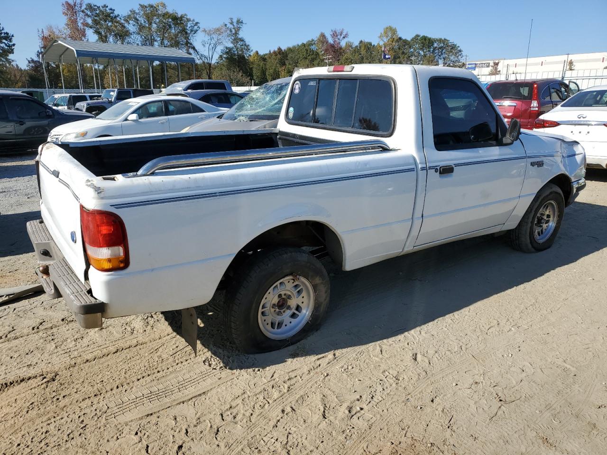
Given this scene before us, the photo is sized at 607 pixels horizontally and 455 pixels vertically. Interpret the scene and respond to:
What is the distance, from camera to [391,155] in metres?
3.52

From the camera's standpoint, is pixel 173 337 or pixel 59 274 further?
pixel 173 337

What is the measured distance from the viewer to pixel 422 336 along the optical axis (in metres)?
3.63

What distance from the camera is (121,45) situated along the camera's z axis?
98.6ft

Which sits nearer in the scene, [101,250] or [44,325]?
[101,250]

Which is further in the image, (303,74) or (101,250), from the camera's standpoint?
(303,74)

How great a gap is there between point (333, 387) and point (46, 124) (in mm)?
12674

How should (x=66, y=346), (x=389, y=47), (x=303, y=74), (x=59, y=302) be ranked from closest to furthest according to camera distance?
(x=66, y=346) → (x=59, y=302) → (x=303, y=74) → (x=389, y=47)

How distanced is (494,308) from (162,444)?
295cm

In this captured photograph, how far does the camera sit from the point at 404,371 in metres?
3.22

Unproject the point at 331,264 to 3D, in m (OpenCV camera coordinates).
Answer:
(0.30, 0.40, 4.91)

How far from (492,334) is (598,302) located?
1.32m

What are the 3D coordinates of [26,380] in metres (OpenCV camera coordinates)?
(-1.81, 1.00, 3.03)

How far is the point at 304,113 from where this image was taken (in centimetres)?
474

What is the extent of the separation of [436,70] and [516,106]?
902 centimetres

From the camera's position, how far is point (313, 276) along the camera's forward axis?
3369 mm

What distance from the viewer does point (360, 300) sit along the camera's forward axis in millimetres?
4176

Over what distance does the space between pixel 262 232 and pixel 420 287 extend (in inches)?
83.0

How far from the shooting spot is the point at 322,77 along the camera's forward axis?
4.52 m

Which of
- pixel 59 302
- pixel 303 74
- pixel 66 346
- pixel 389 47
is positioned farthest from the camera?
pixel 389 47

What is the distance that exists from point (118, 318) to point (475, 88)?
3760 mm

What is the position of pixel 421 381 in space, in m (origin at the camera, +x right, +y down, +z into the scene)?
(0.80, 1.04, 3.12)

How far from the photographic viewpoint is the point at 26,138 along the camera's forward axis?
1234 cm
